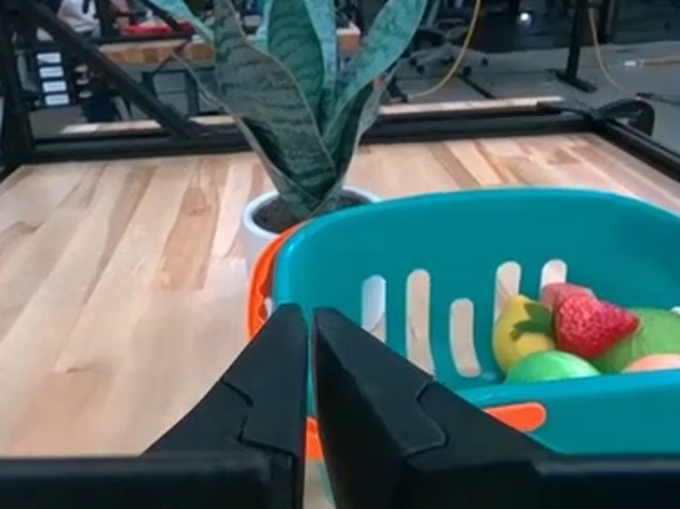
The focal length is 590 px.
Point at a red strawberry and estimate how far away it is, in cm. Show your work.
Position in the image: (590, 319)
Opposite edges: (581, 355), (603, 303)
Size in pixels = √((603 - 581)² + (355 - 303)²) = 56 px
Physical size ≈ 2.6 cm
Depth = focal length · physical size / size in pixels = 590 · 2.6 / 56 = 27.4 cm
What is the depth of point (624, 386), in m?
0.194
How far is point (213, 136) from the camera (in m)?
0.731
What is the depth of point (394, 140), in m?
0.706
